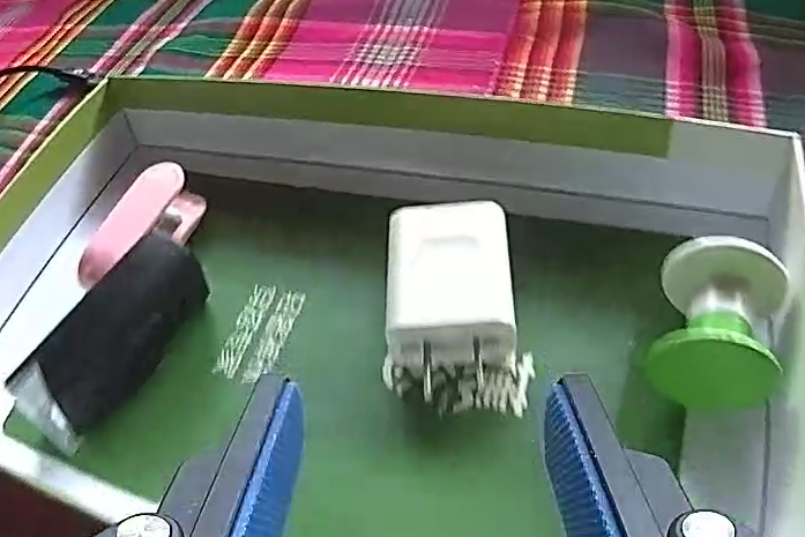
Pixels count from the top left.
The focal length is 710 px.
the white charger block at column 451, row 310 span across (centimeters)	3
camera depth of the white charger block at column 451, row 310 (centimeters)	17
